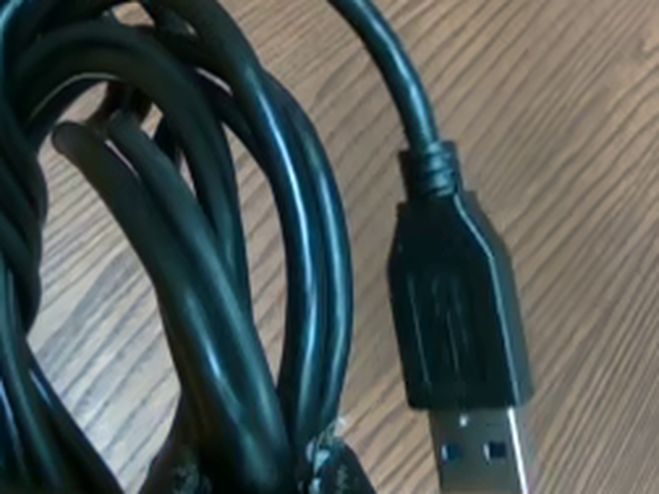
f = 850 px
Pixel (532, 95): less than 20 centimeters from camera?
No

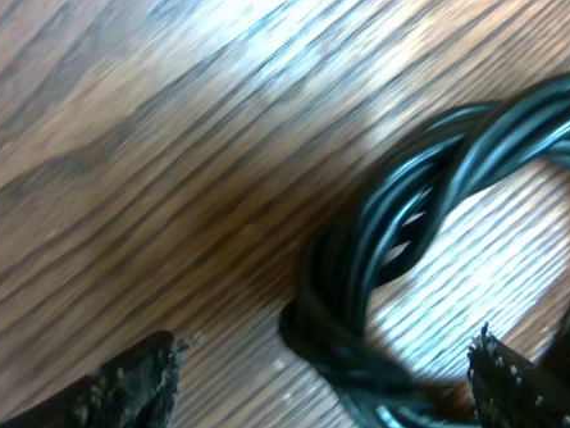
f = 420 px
Pixel (384, 265): less than 16 centimeters from camera?
Yes

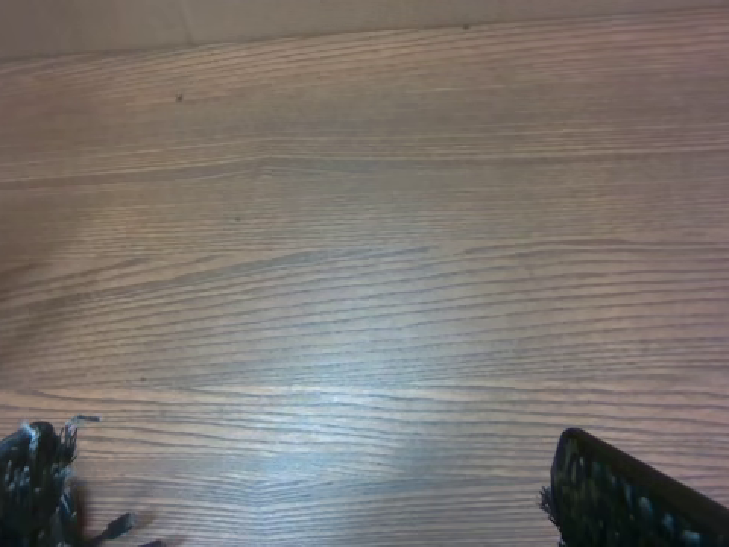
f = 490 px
Pixel (400, 145): less than 31 centimeters from camera?
No

